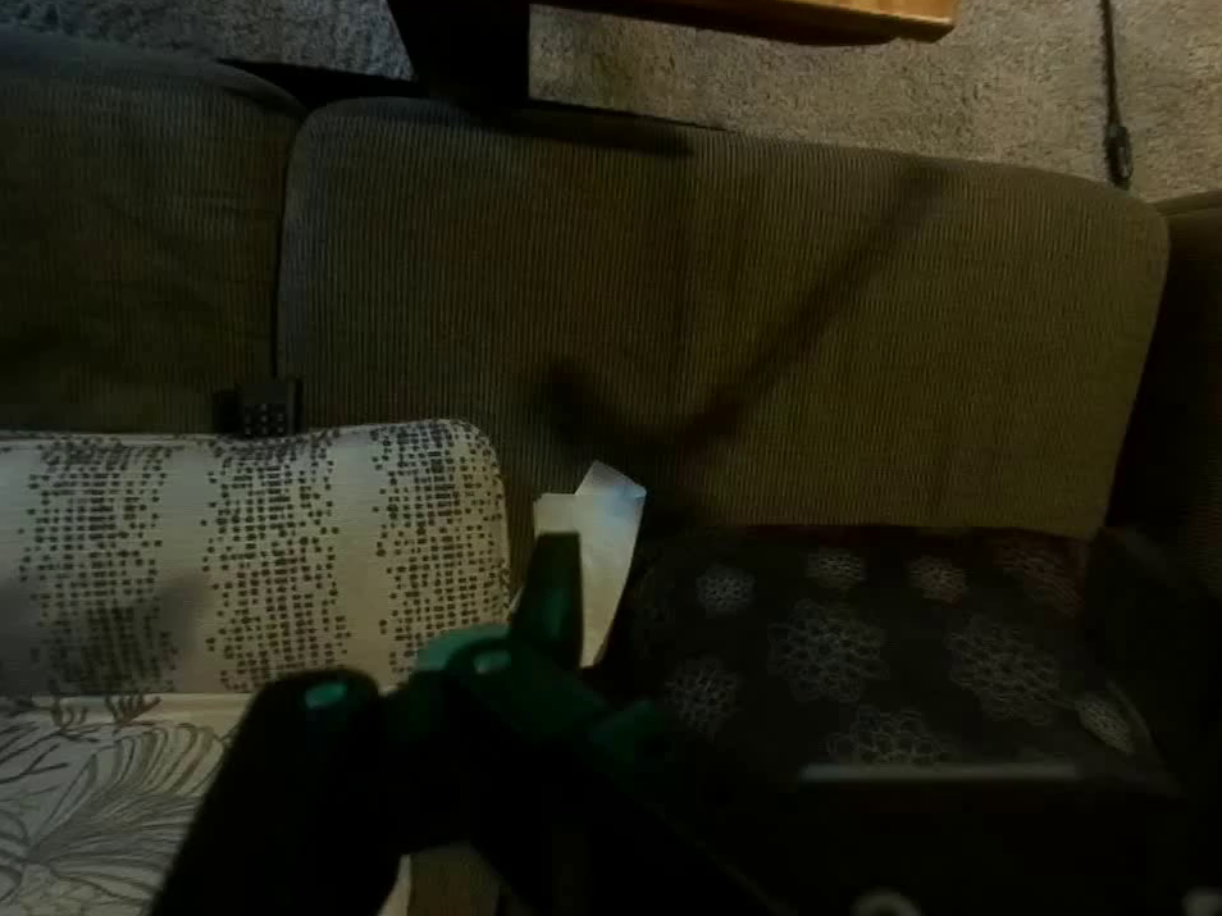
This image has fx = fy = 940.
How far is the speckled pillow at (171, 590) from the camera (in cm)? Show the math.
Physical size ≈ 19.2 cm
Edge pixels: (171, 436), (171, 691)
Size in pixels = 691 − 436 = 255 px
Depth = focal length × physical size ÷ size in pixels = 940 × 19.2 ÷ 255 = 70.8 cm
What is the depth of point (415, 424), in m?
0.76
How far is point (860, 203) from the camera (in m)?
0.87
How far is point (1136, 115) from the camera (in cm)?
133.3
